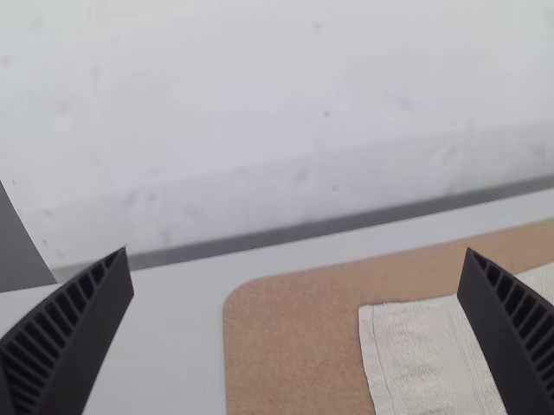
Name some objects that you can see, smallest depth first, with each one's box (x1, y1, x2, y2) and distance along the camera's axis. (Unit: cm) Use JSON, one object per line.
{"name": "white cloth", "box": [358, 264, 554, 415], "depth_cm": 36.9}
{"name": "brown cork mat", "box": [223, 221, 554, 415], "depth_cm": 40.0}

